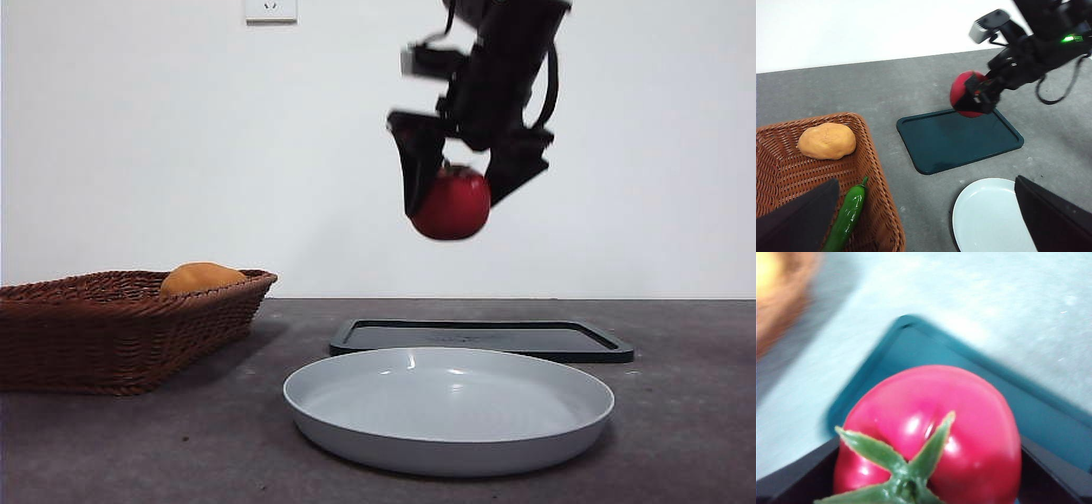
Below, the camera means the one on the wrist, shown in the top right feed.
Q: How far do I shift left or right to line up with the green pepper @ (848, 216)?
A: left by 115 millimeters
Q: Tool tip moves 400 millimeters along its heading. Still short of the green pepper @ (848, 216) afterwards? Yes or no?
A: no
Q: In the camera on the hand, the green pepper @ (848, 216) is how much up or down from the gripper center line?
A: down by 171 millimeters
